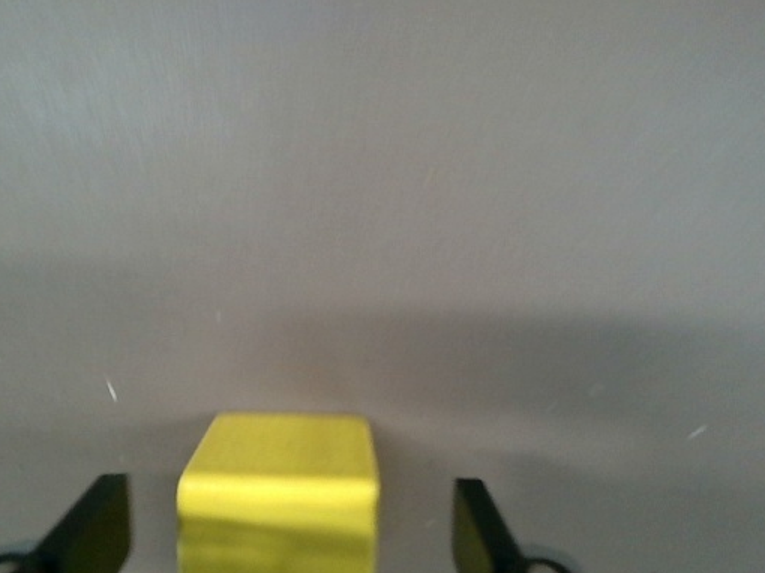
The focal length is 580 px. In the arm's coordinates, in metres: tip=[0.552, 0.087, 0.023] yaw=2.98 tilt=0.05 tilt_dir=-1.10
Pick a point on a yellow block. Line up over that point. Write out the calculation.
Yellow block: at (276, 488)
Going straight down, the gripper lands at: (297, 495)
Gap right in the image ≈ -0.003 m
Gap up in the image ≈ 0.012 m
Image right, in the arm's axes = (cos(yaw), sin(yaw)) = (cos(2.98), sin(2.98)) = (-0.987, 0.161)
Image up, in the arm's axes = (-sin(yaw), cos(yaw)) = (-0.161, -0.987)
Move = gap right × image right + gap up × image up = -0.003 × (-0.987, 0.161) + 0.012 × (-0.161, -0.987) = (0.001, -0.012) m
Goal = tip + move = (0.552, 0.087) + (0.001, -0.012) = (0.553, 0.075) m
Distance to move = √(0.001² + (-0.012)²) = 0.012 m
Lined up before moving (within 0.02 m)? 0.012 < 0.02, so yes
